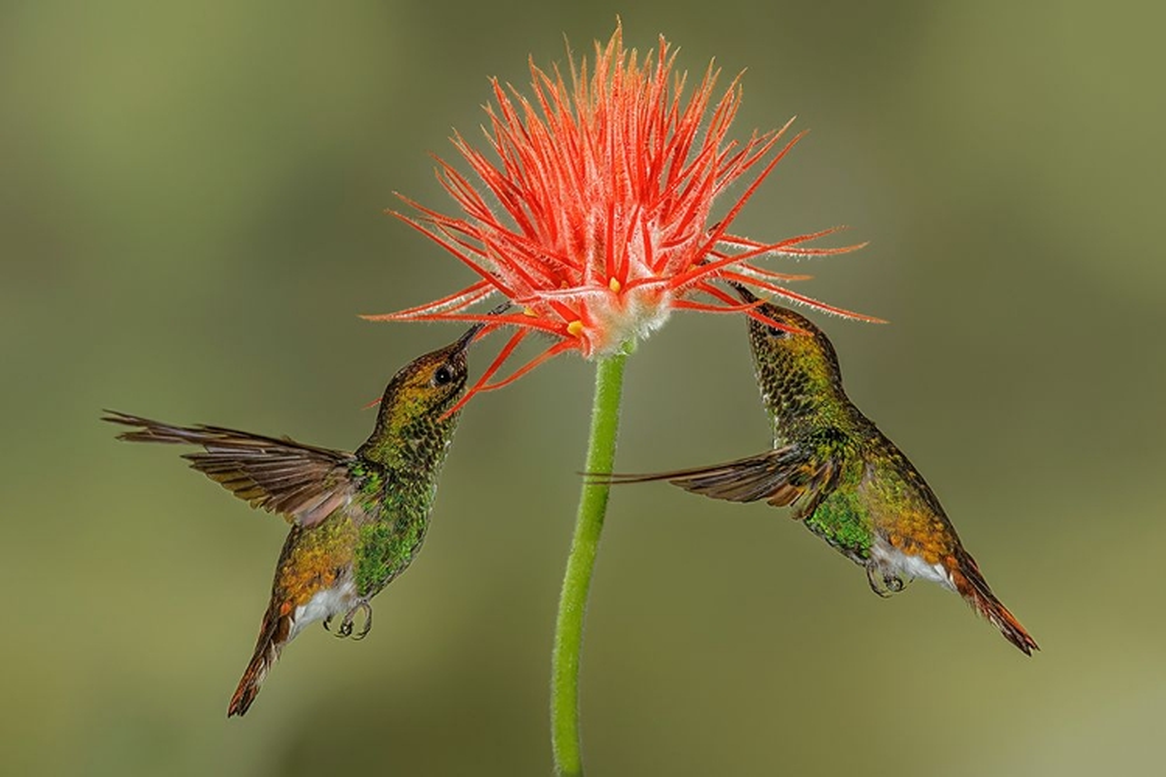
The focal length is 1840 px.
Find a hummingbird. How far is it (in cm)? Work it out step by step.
Location: (841, 473)
Endpoints: (733, 283), (1025, 653)
Size in pixels = sqrt((1025 - 733)^2 + (653 - 283)^2) = 471 px
True size: about 8.3 cm
Distance from the camera = focal length * true size / size in pixels = 1840 * 8.3 / 471 = 32.4 cm
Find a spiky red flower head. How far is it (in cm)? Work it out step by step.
Location: (603, 209)
Endpoints: (375, 316), (795, 139)
Size in pixels = sqrt((795 - 375)^2 + (316 - 139)^2) = 456 px
True size: about 7.7 cm
Distance from the camera = focal length * true size / size in pixels = 1840 * 7.7 / 456 = 31.1 cm
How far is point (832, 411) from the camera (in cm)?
32.5
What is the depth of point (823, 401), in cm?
32.5
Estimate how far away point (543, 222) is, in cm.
31.4
